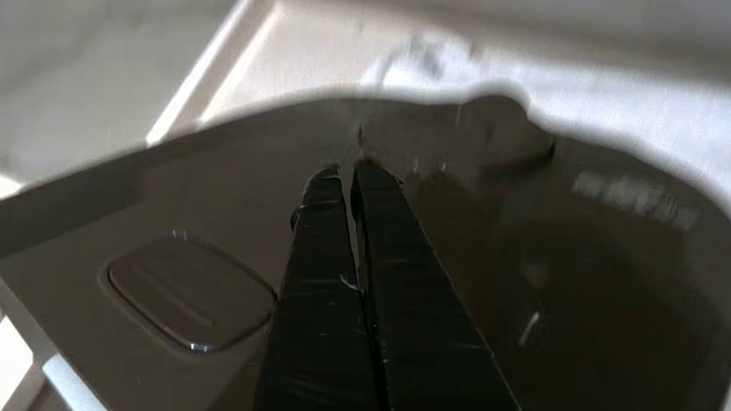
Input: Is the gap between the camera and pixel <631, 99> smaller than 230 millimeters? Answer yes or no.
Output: no
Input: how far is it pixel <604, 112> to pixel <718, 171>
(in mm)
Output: ~95 millimeters
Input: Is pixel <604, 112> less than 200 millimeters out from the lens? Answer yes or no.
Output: no
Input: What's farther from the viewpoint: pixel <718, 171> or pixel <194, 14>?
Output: pixel <194, 14>
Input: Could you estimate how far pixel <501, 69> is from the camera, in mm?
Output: ~509 millimeters
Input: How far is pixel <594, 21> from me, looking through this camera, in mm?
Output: ~497 millimeters
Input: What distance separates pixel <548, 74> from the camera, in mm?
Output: ~499 millimeters
